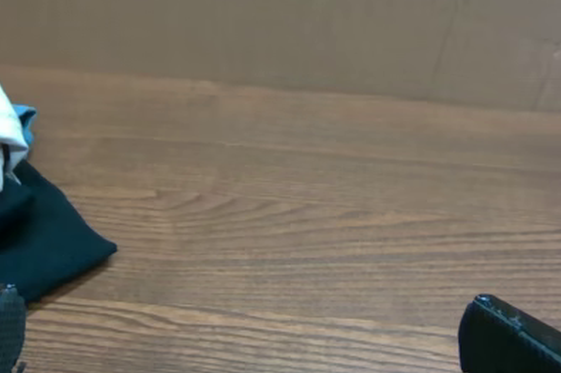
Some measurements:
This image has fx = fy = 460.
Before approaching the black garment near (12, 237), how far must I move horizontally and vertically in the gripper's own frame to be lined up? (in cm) You'd move 15 cm left and 11 cm down.
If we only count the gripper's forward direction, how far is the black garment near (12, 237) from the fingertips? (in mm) About 166 mm.
